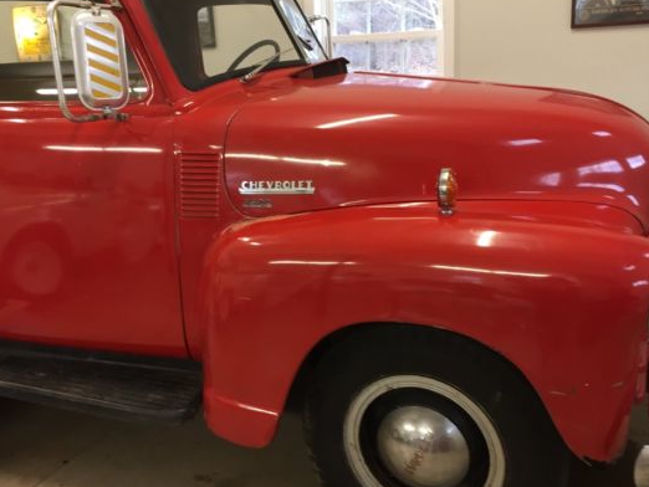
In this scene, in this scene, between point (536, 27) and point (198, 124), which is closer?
point (198, 124)

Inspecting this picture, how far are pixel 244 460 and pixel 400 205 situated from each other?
4.19ft

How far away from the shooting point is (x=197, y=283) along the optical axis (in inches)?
77.7

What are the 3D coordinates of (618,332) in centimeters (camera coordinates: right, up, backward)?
(67, -20, -143)

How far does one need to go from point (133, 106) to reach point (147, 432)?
139 cm

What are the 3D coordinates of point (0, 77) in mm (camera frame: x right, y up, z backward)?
(-1186, 609, -2302)

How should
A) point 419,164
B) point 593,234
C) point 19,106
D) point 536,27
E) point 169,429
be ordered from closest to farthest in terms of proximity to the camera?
point 593,234 → point 419,164 → point 19,106 → point 169,429 → point 536,27

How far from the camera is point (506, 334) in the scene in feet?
4.90

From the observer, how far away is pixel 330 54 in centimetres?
320

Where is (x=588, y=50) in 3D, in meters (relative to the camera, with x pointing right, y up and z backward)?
(1.55, 1.13, -3.63)

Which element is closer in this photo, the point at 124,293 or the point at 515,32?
the point at 124,293

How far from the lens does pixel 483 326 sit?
1.50 metres

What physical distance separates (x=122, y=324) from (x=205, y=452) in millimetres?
704

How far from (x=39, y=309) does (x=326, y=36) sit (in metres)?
1.95

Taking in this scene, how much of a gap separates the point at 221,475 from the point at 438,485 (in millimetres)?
902

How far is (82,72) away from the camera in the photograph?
1.70 meters

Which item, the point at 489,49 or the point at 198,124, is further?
the point at 489,49

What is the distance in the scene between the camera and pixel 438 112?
6.06ft

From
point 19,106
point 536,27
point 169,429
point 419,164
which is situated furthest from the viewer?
point 536,27

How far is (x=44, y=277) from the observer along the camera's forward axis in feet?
7.05

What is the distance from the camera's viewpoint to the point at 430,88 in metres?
2.09

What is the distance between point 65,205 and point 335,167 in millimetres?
910

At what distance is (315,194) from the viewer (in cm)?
184
